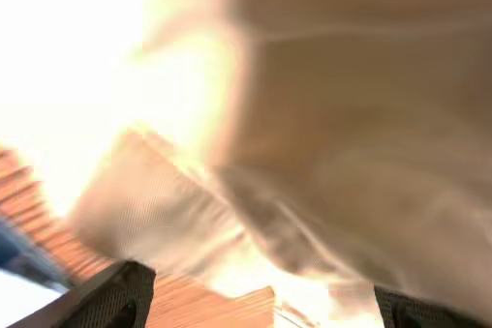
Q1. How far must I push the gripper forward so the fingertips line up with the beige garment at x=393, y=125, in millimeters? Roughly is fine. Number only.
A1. 34

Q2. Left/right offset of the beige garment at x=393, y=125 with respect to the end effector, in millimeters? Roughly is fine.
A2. right 46

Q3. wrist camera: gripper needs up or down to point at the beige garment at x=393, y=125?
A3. up

